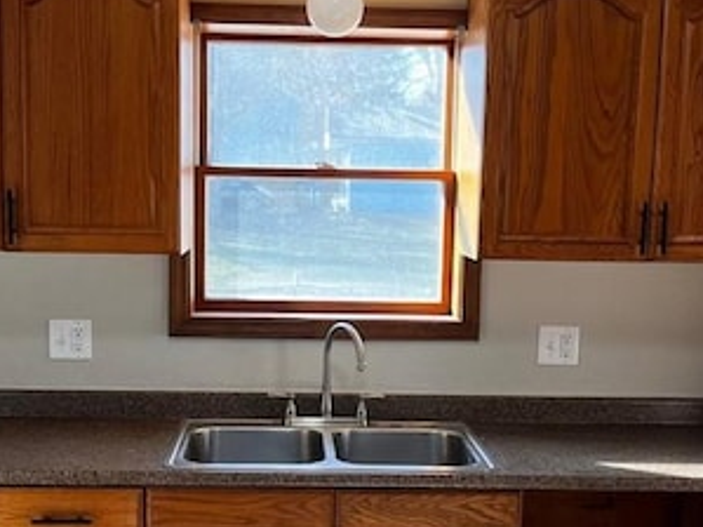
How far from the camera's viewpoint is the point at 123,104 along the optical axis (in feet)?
8.20

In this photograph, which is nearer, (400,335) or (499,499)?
(499,499)

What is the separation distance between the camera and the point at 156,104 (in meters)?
2.51

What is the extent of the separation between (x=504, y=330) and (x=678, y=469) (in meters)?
0.69

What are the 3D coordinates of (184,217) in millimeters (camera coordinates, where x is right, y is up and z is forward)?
(-460, 124, 2654)

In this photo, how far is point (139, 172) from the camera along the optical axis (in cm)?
251

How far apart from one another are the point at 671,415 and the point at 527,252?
78cm

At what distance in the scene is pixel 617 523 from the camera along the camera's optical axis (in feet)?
9.67

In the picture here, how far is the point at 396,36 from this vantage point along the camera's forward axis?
2.93m

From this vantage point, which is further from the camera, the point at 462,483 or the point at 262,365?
the point at 262,365

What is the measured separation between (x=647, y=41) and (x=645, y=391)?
105 cm

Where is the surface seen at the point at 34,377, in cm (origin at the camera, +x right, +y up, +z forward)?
(-94, -34, 283)

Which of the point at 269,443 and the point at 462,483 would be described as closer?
the point at 462,483

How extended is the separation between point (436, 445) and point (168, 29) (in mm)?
1371

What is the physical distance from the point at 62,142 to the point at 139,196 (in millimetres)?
240

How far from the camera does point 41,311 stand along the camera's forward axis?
2.82m

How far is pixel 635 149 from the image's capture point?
258 cm

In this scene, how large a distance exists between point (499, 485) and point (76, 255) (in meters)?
1.35

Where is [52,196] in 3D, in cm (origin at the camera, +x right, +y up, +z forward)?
(-78, 17, 251)

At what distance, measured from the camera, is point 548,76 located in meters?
2.57

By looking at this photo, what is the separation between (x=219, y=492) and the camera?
7.54 ft
